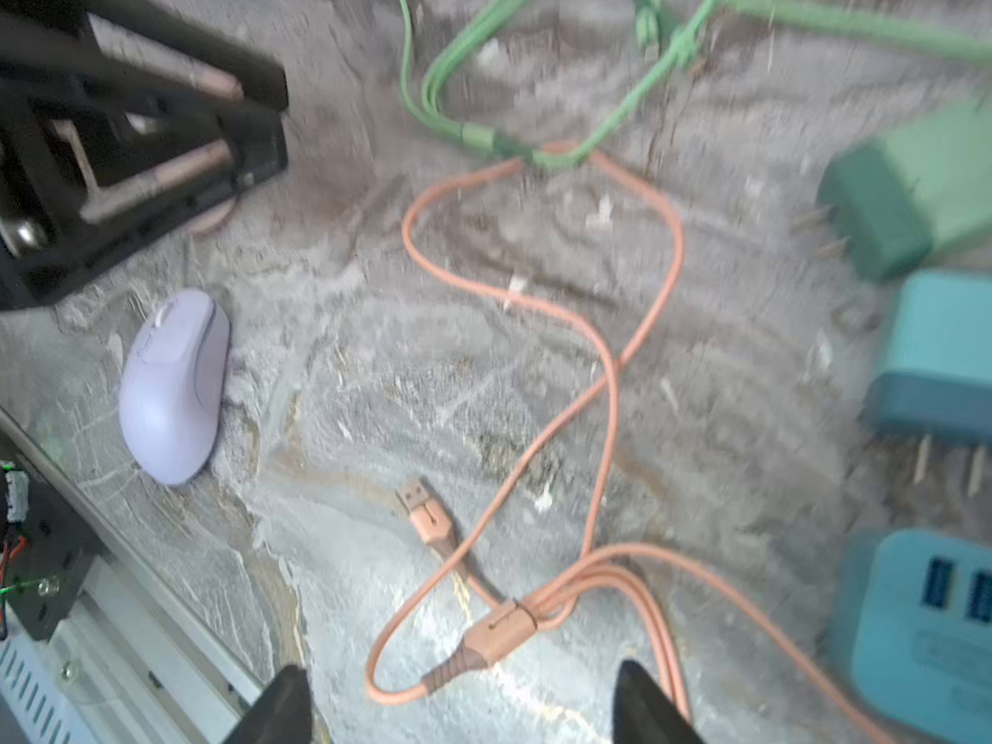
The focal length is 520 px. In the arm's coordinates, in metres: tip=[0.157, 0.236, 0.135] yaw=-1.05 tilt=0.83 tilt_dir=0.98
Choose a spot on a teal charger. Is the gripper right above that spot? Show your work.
Teal charger: at (976, 364)
Spot straight below the gripper: (608, 613)
Error right in the picture: about 0.118 m
Error up in the picture: about 0.075 m
Picture right, in the arm's axes = (cos(yaw), sin(yaw)) = (cos(-1.05), sin(-1.05)) = (0.498, -0.867)
Picture up, in the arm's axes = (-sin(yaw), cos(yaw)) = (0.867, 0.498)
Move = error right * picture right + error up * picture up = 0.118 * (0.498, -0.867) + 0.075 * (0.867, 0.498) = (0.124, -0.065) m
New position = tip + move = (0.157, 0.236) + (0.124, -0.065) = (0.281, 0.171) m
Length of the move = sqrt(0.124^2 + (-0.065)^2) = 0.140 m
Lined up (within 0.02 m)? 0.140 >= 0.02, so no
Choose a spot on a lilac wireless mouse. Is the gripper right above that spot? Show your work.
Lilac wireless mouse: at (176, 390)
Spot straight below the gripper: (608, 613)
Error right in the picture: about -0.228 m
Error up in the picture: about 0.101 m
Picture right, in the arm's axes = (cos(yaw), sin(yaw)) = (cos(-1.05), sin(-1.05)) = (0.498, -0.867)
Picture up, in the arm's axes = (-sin(yaw), cos(yaw)) = (0.867, 0.498)
Move = error right * picture right + error up * picture up = -0.228 * (0.498, -0.867) + 0.101 * (0.867, 0.498) = (-0.026, 0.248) m
New position = tip + move = (0.157, 0.236) + (-0.026, 0.248) = (0.131, 0.484) m
Length of the move = sqrt((-0.026)^2 + 0.248^2) = 0.249 m
Lined up (within 0.02 m)? 0.249 >= 0.02, so no
